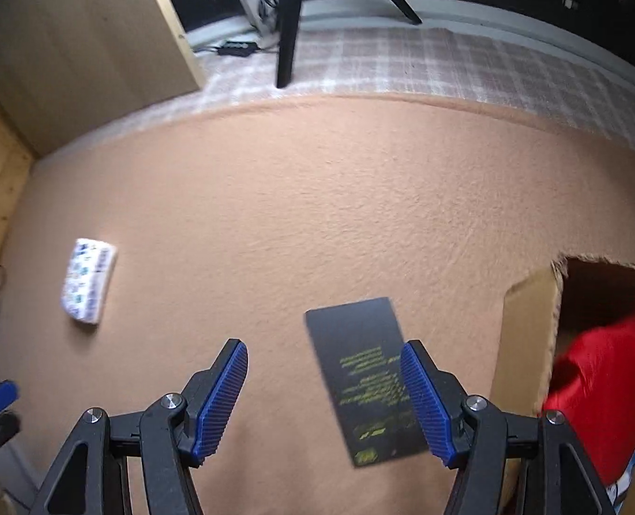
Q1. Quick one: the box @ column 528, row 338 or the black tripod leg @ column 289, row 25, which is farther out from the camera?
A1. The black tripod leg

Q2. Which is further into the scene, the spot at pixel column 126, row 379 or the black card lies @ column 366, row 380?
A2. The spot at pixel column 126, row 379

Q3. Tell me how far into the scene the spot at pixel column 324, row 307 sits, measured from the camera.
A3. 17.1 centimetres

